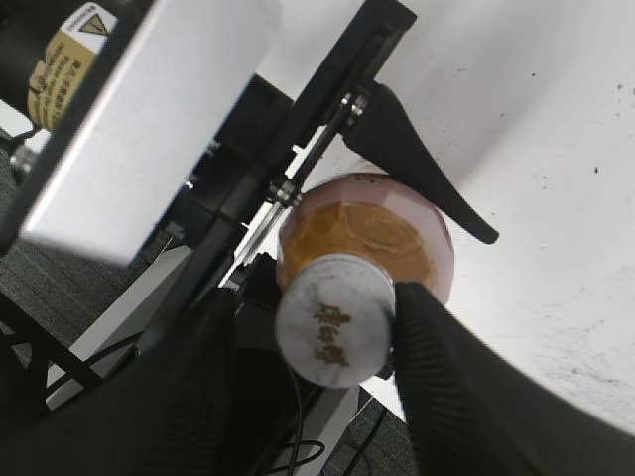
Q1. From where this photo was taken, how far away is the spot at (454, 437)?
A: 3.0 in B: 6.2 in
A1. A

Q2. From where this photo was taken, how far away is the spot at (392, 356)?
A: 9.8 in B: 2.3 in C: 4.7 in D: 1.1 in
A2. C

Q3. From where this photo was taken, how far away is the spot at (571, 168)?
A: 8.0 in B: 12.0 in
A3. B

Q4. From where this photo was taken, how far away is the cap at (334, 332)?
A: 9.4 in B: 4.7 in
A4. B

Q5. From where this photo was taken, how far away is the spot at (546, 67)?
A: 6.1 in B: 11.7 in C: 22.5 in
A5. B

Q6. From where this photo was taken, how far away is the spot at (135, 59)?
A: 3.7 in B: 7.7 in
A6. A

Q7. Please give distance of the spot at (571, 168) from the cap at (334, 332).
A: 5.7 in B: 9.7 in C: 16.6 in
A7. B

